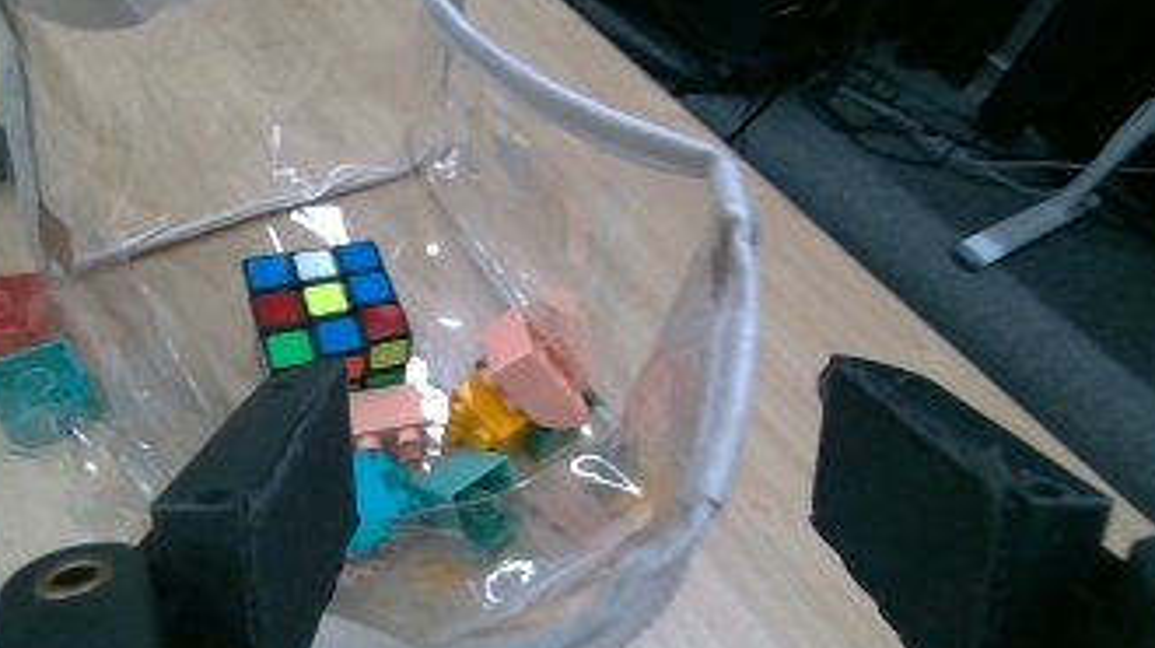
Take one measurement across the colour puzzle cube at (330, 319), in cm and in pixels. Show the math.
Physical size ≈ 5.5 cm
Edges: (255, 330), (401, 309)
Apparent size = √((401 - 255)² + (330 - 309)²) = 148 px
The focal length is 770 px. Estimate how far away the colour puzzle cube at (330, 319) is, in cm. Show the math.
Depth = focal length · physical size / apparent size = 770 · 5.5 / 148 = 28.6 cm
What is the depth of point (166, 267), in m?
0.366
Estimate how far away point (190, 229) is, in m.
0.377
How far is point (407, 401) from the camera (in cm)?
30.8
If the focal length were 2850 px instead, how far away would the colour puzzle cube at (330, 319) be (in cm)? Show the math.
Depth = focal length · physical size / apparent size = 2850 · 5.5 / 148 = 105.9 cm
